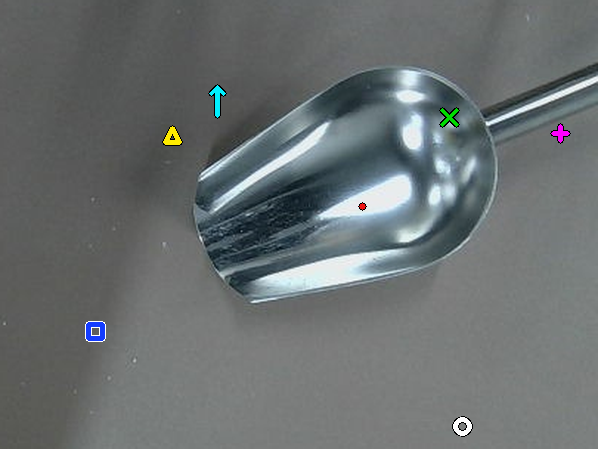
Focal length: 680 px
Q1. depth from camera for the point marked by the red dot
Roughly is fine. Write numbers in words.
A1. thirty-five centimetres

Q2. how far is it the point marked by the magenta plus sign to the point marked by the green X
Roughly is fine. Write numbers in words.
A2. eight centimetres

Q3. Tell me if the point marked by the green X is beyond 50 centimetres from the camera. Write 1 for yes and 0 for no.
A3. 0

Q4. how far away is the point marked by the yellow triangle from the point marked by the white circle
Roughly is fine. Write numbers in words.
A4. twenty-two centimetres

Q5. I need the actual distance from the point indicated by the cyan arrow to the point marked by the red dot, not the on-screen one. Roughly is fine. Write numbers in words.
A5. ten centimetres

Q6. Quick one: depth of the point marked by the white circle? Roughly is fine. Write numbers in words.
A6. thirty-seven centimetres

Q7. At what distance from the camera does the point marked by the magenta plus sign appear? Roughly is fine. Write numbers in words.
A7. thirty-seven centimetres

